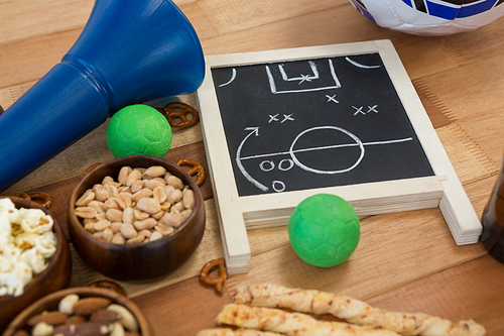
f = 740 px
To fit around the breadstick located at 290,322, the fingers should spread 0.016 m.
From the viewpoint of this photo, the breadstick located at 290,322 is 0.572 m away.
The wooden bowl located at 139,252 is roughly 0.107 m across.
